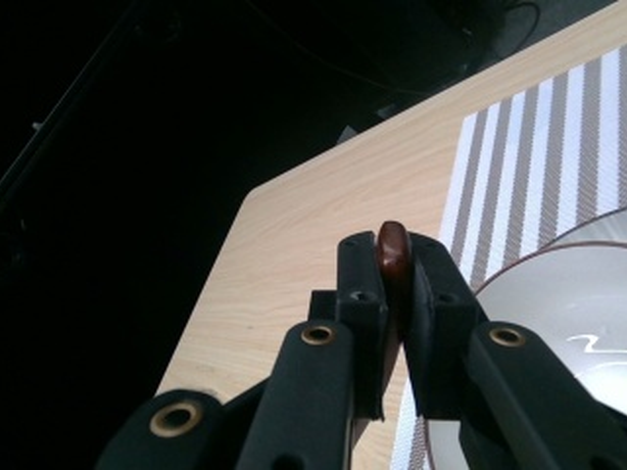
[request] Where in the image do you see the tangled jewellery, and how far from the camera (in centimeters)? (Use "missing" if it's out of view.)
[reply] missing
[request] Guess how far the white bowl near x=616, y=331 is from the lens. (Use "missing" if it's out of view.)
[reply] The range from the camera to the white bowl near x=616, y=331 is 15.5 centimetres.
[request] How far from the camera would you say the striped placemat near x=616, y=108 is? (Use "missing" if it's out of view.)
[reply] In camera coordinates, the striped placemat near x=616, y=108 has a depth of 25.6 centimetres.
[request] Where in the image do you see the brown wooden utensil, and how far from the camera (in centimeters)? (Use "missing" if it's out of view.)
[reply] x=392, y=251, 9.1 centimetres
